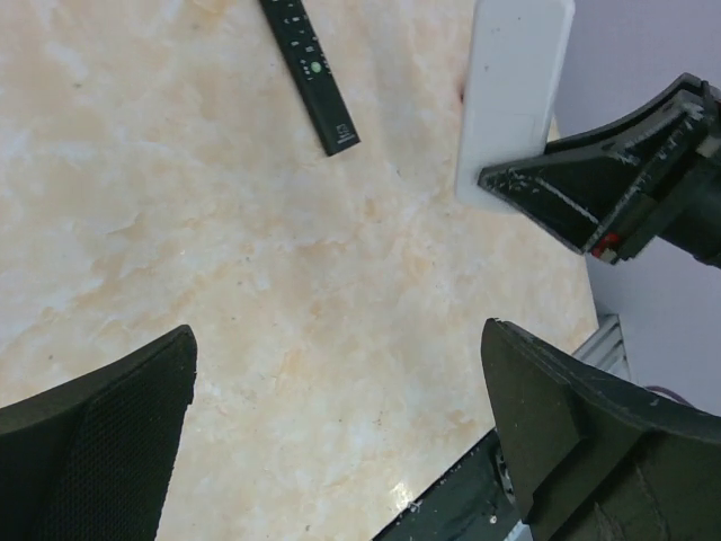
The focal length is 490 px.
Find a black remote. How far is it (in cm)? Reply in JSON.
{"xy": [329, 129], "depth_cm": 41.2}
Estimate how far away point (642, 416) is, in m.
0.08
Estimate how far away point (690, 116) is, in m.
0.24
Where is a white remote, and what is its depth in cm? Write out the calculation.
Position in the image: (522, 27)
Edge pixels: (464, 95), (551, 108)
Apparent size = √((551 - 464)² + (108 - 95)²) = 88 px
True size ≈ 5.2 cm
Distance from the camera = focal length × true size / apparent size = 490 × 5.2 / 88 = 29.0 cm
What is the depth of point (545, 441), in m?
0.11
